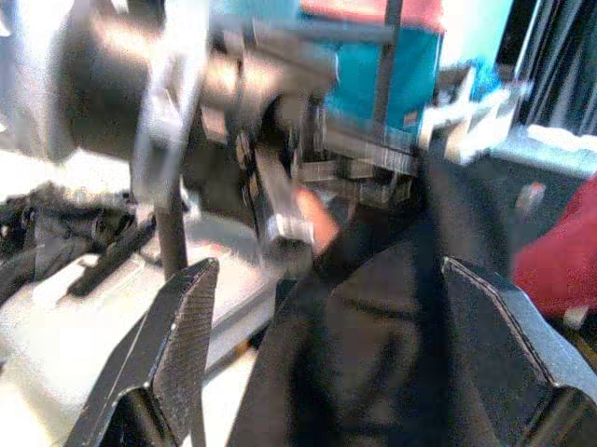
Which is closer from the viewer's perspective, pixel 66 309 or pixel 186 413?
pixel 186 413

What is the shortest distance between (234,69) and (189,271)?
0.07m

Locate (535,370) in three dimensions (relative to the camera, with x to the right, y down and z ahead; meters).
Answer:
(0.044, 0.028, 0.068)

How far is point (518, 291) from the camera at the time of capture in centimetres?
8.6

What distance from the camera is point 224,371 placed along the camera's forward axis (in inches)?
33.29

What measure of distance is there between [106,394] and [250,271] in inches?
31.50

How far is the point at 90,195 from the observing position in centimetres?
87.9

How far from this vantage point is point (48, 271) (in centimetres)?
78.8

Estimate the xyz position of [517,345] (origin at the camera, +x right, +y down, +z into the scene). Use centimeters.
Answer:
(4.4, 2.6, 7.4)

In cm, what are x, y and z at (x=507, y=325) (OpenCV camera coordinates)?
(4.4, 2.3, 7.8)

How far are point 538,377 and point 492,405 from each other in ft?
0.07

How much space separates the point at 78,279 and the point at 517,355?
887 mm

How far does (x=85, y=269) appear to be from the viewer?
2.689ft

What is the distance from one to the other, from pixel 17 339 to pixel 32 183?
0.41 m

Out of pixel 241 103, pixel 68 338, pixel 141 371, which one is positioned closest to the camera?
pixel 141 371

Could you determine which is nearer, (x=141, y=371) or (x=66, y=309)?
(x=141, y=371)

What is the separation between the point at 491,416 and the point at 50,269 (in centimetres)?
90.8

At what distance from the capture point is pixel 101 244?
842 mm

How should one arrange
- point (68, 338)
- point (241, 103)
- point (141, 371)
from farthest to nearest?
point (68, 338), point (241, 103), point (141, 371)

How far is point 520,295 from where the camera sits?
0.280ft

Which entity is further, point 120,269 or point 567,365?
point 120,269

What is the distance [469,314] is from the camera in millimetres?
97

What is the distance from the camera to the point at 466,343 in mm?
99
